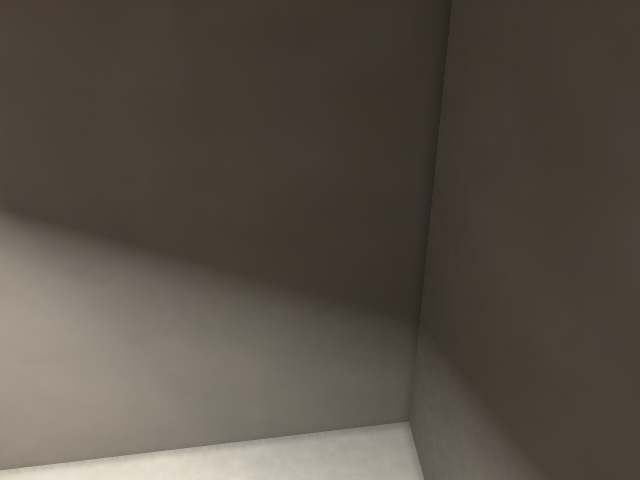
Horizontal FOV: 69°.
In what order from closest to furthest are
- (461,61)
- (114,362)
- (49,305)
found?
1. (461,61)
2. (49,305)
3. (114,362)

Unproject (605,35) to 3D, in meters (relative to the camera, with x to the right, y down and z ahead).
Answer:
(0.375, -0.269, 0.612)

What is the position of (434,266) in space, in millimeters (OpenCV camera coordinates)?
(379, 88, 1537)

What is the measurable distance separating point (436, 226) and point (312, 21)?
705mm

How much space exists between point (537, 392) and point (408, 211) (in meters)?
0.747

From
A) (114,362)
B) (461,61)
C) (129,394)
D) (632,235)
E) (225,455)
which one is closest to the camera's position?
(632,235)

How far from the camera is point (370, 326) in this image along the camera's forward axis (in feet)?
6.060

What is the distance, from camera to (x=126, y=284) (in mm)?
1604

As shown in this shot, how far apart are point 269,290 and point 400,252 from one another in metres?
0.488

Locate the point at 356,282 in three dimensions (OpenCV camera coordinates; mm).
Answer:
(133, 155, 1697)

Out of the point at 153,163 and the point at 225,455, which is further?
the point at 225,455

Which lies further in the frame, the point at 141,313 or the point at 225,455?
the point at 225,455

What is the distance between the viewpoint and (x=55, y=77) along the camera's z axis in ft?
3.865

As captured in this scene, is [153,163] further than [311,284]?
No

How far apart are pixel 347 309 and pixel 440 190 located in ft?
2.043

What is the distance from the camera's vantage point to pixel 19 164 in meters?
1.308

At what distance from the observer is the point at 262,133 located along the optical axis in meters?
1.319

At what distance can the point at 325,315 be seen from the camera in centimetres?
178.6

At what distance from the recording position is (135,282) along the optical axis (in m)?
1.602

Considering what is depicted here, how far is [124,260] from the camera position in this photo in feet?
5.058

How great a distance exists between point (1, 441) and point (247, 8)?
214.5 cm

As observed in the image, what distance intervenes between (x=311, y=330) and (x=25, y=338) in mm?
1058

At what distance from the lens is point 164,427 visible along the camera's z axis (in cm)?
212.9
